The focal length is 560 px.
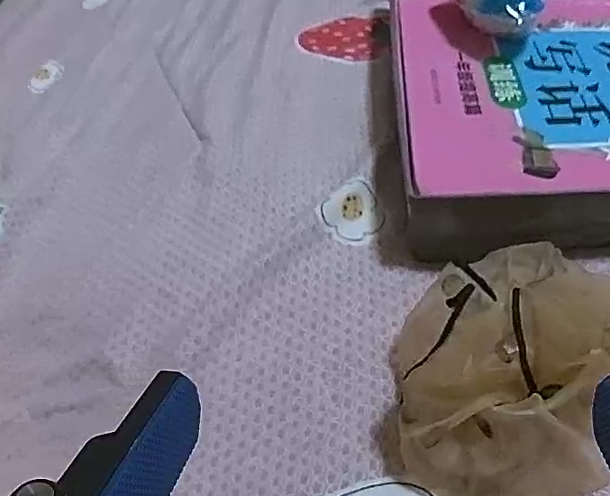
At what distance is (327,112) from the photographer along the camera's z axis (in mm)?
291

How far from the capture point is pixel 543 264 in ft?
0.598

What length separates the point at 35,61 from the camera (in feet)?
1.239

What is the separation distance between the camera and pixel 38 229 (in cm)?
26.1

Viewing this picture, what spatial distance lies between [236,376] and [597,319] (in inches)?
4.90

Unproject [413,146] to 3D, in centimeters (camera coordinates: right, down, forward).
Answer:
(5.1, -4.9, 26.2)

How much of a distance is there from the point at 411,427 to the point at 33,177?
0.244 m

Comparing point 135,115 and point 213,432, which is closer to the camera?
point 213,432

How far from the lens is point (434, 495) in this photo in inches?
6.29

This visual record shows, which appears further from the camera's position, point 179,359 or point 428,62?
point 428,62

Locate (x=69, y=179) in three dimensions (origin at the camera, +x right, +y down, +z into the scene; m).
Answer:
(-0.129, -0.035, 0.282)

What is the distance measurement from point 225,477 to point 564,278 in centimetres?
12.6

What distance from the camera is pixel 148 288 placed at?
22.9 centimetres

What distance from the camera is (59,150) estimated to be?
0.301 meters

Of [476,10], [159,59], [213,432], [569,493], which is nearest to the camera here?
[569,493]

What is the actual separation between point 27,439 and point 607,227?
0.250 metres

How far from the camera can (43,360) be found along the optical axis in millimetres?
213

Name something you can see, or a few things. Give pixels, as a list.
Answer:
- crumpled beige mesh pouch (505, 382)
